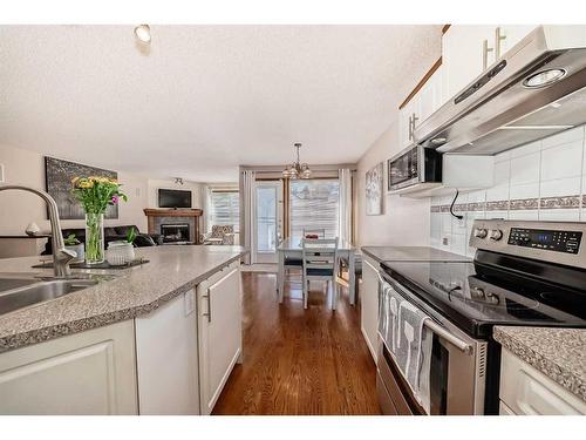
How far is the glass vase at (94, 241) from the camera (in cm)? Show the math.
Edges: (95, 213), (94, 264)
True size ≈ 26.8 cm
Size in the image = sqrt((95 - 94)^2 + (264 - 213)^2) = 51 px
Focal length ≈ 260 px
Distance from the camera = focal length * true size / size in the image = 260 * 26.8 / 51 = 136.6 cm
